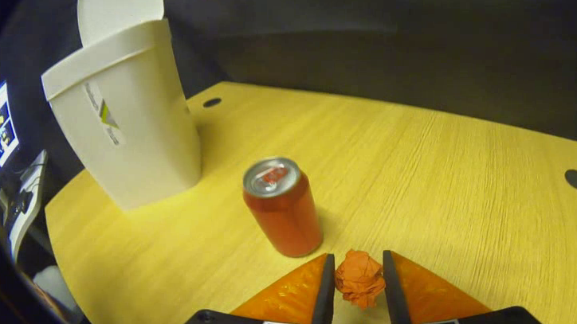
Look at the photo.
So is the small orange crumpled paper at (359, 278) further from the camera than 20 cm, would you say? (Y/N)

N

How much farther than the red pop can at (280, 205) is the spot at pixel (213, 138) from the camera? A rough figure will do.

30 cm

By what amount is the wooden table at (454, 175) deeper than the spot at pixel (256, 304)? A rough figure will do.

20 cm

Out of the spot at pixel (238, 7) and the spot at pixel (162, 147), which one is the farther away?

The spot at pixel (238, 7)

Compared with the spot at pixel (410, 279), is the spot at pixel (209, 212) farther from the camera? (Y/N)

Y

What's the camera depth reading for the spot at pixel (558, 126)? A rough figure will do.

27 cm

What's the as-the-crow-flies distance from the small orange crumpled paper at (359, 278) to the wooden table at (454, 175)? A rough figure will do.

26 cm

